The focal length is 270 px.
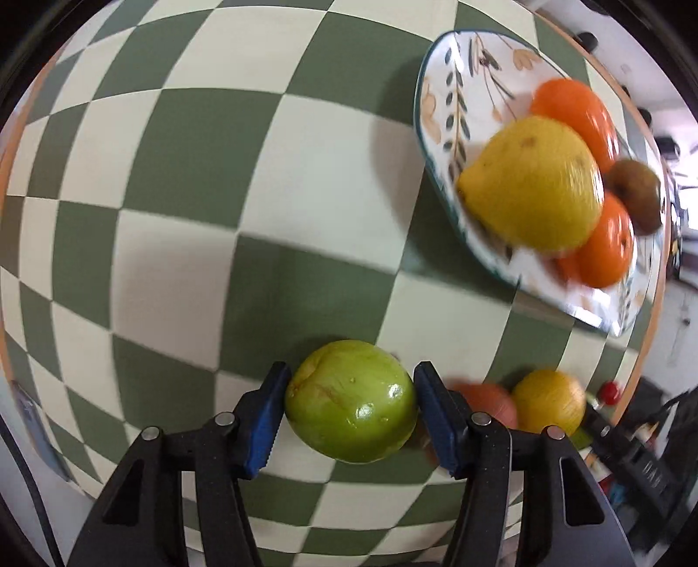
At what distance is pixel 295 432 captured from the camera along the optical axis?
0.10m

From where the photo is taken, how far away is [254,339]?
122mm

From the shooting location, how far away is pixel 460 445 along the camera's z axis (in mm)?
66

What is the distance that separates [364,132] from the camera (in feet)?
0.36

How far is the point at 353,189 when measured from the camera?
114mm

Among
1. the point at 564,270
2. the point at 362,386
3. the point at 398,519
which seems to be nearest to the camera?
the point at 362,386

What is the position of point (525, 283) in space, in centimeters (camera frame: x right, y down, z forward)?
(8.2, -0.6, 10.6)

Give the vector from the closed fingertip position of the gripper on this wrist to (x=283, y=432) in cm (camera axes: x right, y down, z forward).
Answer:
(-3.8, 4.3, 0.4)

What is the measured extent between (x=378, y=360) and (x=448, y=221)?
7.5 cm

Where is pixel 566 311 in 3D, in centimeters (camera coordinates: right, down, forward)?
(11.8, 0.9, 11.1)

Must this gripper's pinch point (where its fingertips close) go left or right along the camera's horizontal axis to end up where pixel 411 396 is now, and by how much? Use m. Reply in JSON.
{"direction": "right", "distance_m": 0.024}

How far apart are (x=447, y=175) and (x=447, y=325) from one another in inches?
2.95

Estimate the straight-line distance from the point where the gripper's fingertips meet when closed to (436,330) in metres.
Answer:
0.05

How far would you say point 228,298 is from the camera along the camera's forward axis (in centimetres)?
11.6

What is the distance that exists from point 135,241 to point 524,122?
184 millimetres

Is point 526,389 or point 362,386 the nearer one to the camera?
point 362,386

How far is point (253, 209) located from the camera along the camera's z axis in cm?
11.0

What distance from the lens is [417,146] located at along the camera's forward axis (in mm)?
112

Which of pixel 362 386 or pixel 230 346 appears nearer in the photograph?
pixel 362 386

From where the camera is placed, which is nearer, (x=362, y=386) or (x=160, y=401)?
(x=362, y=386)

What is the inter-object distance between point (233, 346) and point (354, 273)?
6.9 centimetres

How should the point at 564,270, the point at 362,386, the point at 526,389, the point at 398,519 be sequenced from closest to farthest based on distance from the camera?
the point at 362,386 < the point at 564,270 < the point at 526,389 < the point at 398,519

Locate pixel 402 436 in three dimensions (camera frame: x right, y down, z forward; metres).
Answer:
(0.020, 0.055, 0.094)

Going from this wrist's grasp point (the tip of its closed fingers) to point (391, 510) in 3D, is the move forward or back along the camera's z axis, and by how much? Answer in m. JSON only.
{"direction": "forward", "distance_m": 0.032}

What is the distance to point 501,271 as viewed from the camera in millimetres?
101

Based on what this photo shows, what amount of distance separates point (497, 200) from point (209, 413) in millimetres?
173

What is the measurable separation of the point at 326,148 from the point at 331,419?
0.11 metres
